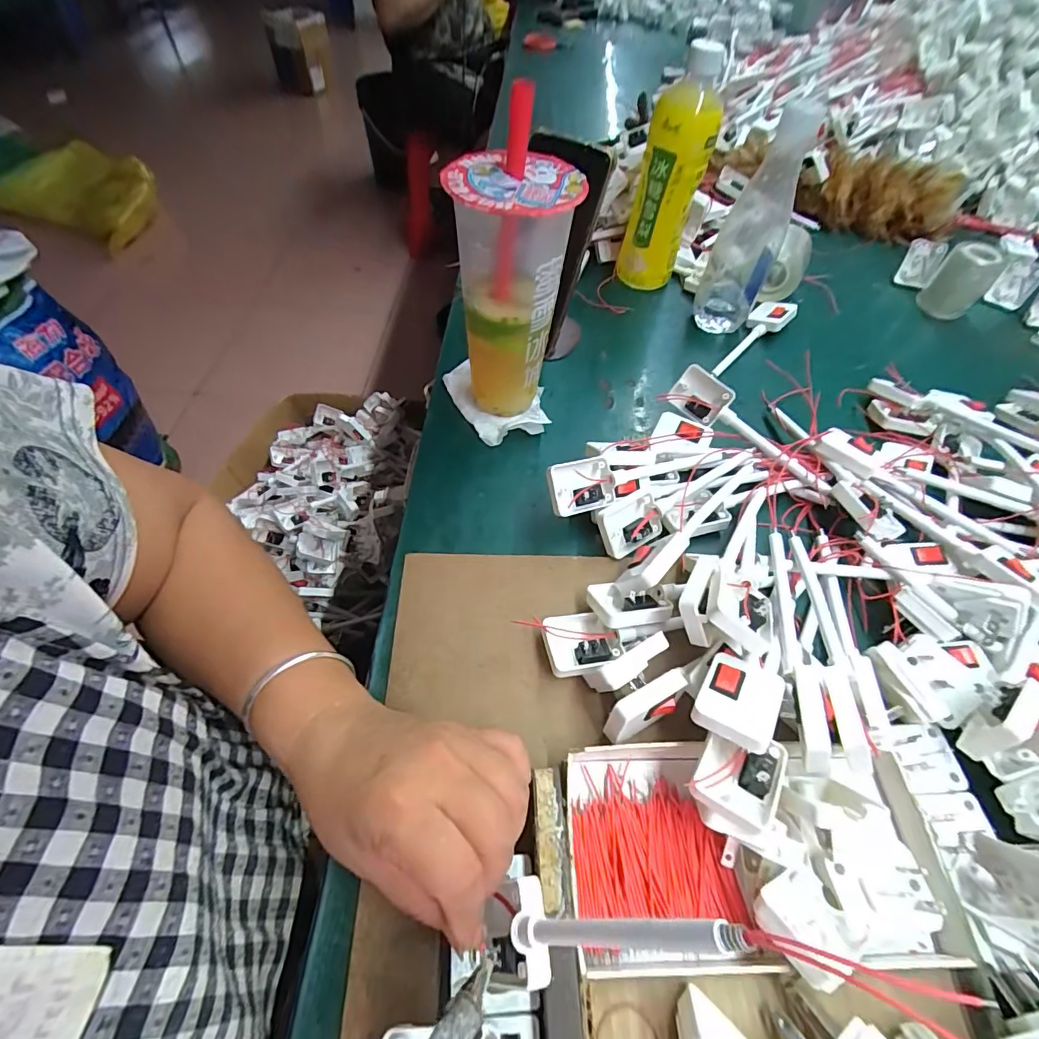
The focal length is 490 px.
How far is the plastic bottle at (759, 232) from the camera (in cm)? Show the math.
Opposite edges: (817, 101), (705, 332)
True size ≈ 25.1 cm
Apparent size = √((817 - 705)² + (332 - 101)²) = 257 px
Depth = focal length × true size / apparent size = 490 × 25.1 / 257 = 47.9 cm
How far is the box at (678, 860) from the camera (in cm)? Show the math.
Opposite edges: (682, 742), (682, 974)
True size ≈ 11.8 cm
Apparent size = 974 - 742 = 232 px
Depth = focal length × true size / apparent size = 490 × 11.8 / 232 = 24.9 cm
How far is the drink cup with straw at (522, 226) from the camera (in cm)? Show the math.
Opposite edges: (527, 79), (497, 416)
True size ≈ 26.2 cm
Apparent size = √((527 - 497)² + (416 - 79)²) = 338 px
Depth = focal length × true size / apparent size = 490 × 26.2 / 338 = 38.0 cm
